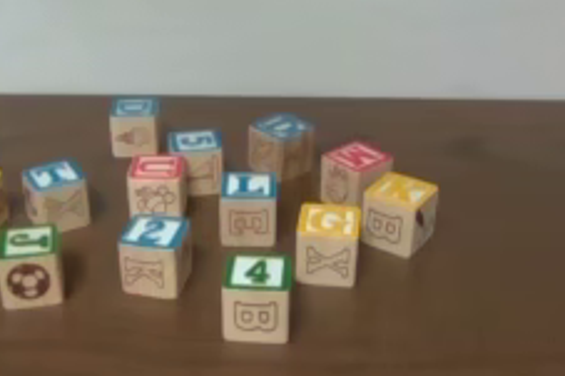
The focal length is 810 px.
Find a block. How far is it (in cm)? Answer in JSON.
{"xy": [257, 292], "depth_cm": 36.2}
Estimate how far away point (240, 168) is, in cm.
52.6
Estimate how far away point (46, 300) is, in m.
0.405
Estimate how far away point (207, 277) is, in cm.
42.2
